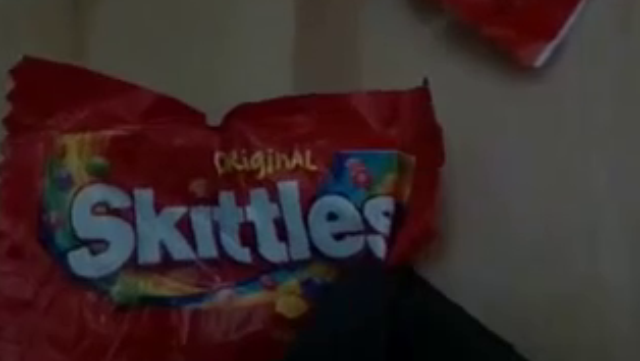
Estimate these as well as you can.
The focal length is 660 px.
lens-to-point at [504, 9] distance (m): 0.109
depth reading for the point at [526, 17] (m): 0.108
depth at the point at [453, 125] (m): 0.109
